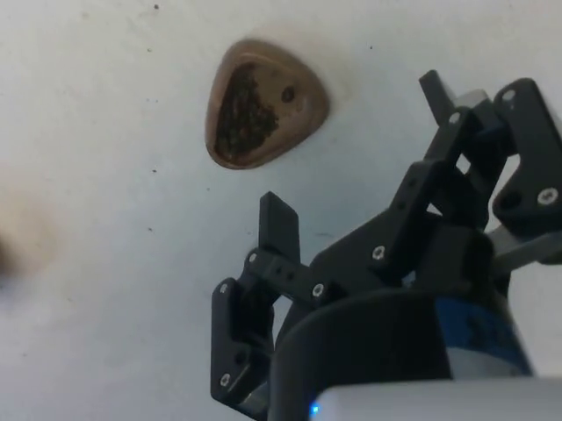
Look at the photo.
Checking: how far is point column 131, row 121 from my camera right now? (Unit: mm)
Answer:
387 millimeters.
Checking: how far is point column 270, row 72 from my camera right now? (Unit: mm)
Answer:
343 millimeters.
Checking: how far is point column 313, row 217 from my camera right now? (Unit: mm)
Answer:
434 millimeters.
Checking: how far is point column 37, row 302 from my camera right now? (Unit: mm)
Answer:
517 millimeters.
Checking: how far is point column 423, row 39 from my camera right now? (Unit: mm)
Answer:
340 millimeters.
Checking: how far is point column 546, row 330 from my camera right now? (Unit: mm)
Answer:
504 millimeters.
